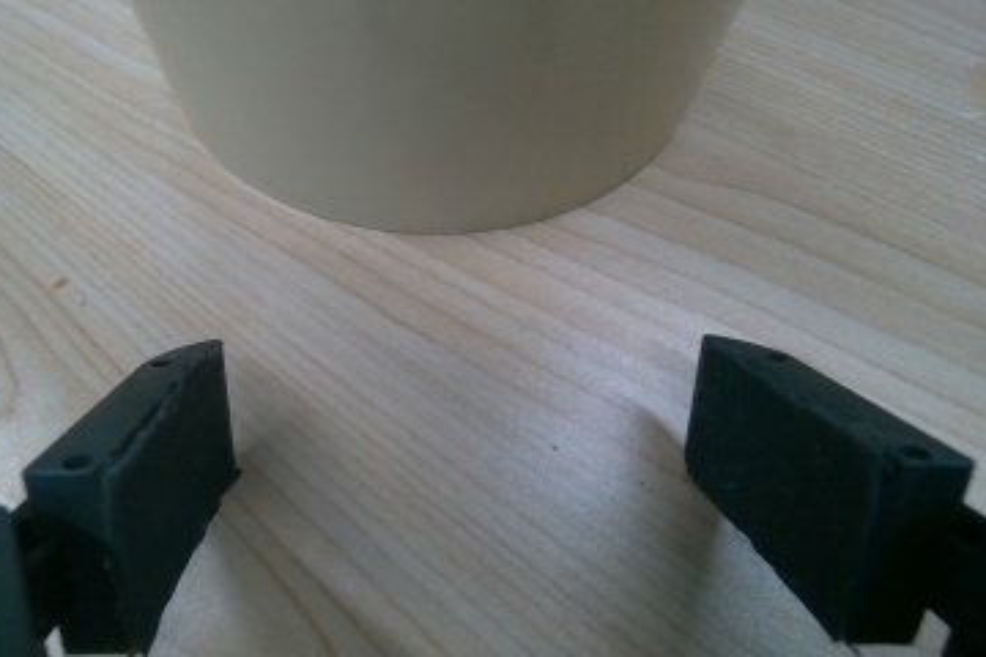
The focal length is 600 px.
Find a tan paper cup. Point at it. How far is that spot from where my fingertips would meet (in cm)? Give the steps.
Where the fingertips would meet: pixel (456, 362), depth ≈ 11.2 cm
Tan paper cup: pixel (412, 116), depth ≈ 10.0 cm
Forward = object depth - fingertip depth = 10.0 - 11.2 = -1.2 cm
Right of the fingertips ≈ -0.8 cm
Down from the fingertips ≈ -4.2 cm
Straight-line distance = √(forward² + right² + down²) = √((-1.2)² + (-0.8)² + (-4.2)²) = 4.4 cm
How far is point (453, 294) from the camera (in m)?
0.119
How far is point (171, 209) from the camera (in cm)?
12.9
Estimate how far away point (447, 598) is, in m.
0.092
